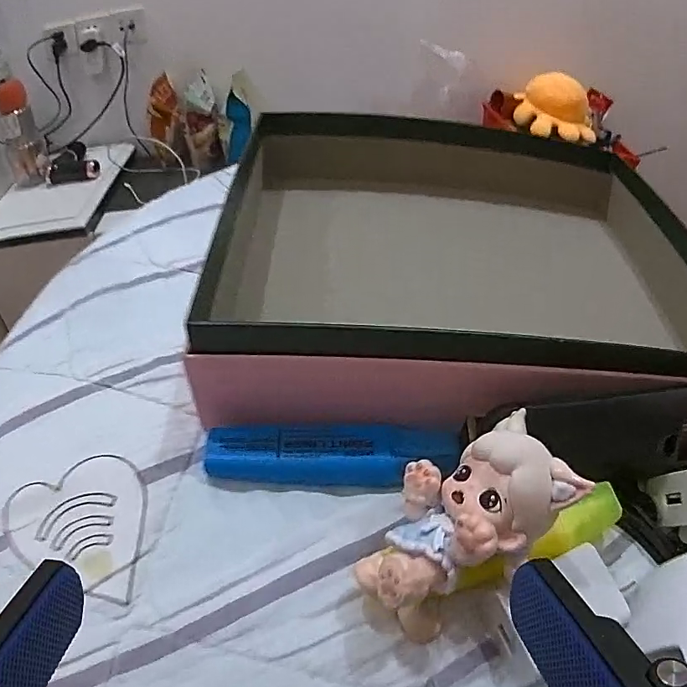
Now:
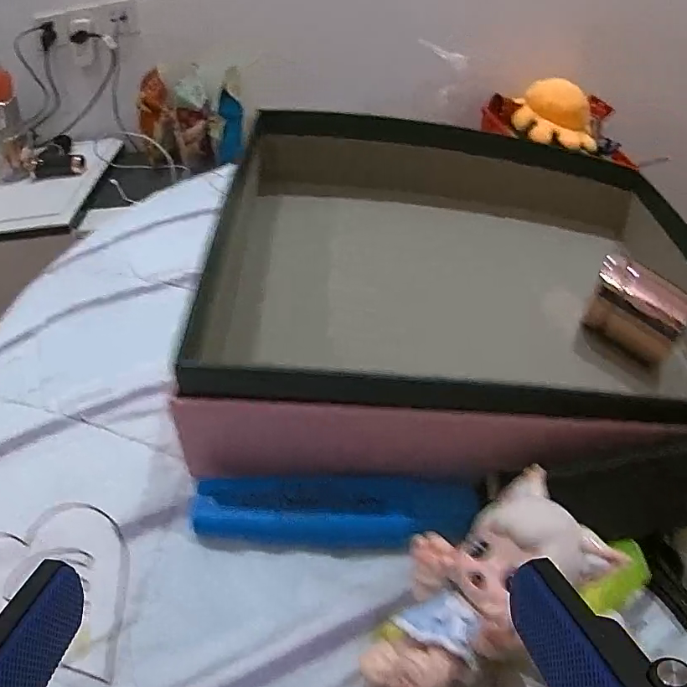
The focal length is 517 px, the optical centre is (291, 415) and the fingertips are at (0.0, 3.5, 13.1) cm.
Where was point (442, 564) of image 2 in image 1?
[429, 484]
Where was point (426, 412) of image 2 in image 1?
[416, 362]
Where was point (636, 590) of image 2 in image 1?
[611, 529]
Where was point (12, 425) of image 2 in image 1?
[43, 392]
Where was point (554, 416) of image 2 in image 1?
[534, 365]
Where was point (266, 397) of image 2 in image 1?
[271, 352]
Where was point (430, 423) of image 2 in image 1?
[413, 369]
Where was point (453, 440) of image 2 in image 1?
[441, 387]
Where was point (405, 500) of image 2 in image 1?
[395, 442]
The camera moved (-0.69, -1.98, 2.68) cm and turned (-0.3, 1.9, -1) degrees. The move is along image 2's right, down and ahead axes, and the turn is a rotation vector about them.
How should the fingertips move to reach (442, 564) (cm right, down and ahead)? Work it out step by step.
Same point in image 1: (429, 484)
Lens distortion: too large to triangulate
Estimated depth ≈ 14.1 cm
Right of the camera ≈ 4.4 cm
Down from the camera ≈ 4.3 cm
From the fingertips = (right, down, depth) − fingertips = (4.4, 4.3, 14.1) − (0.0, 3.5, 13.1) = (4.4, 0.8, 1.0) cm
If I closed now, would that point be between the fingertips? maybe
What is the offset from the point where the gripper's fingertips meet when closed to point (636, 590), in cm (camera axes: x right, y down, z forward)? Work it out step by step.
Same point in image 1: (611, 529)
Lens distortion: too large to triangulate
Estimated depth ≈ 15.6 cm
Right of the camera ≈ 13.1 cm
Down from the camera ≈ 6.6 cm
From the fingertips = (right, down, depth) − fingertips = (13.1, 6.6, 15.6) − (0.0, 3.5, 13.1) = (13.1, 3.1, 2.5) cm
If I closed now, would that point be between the fingertips? no
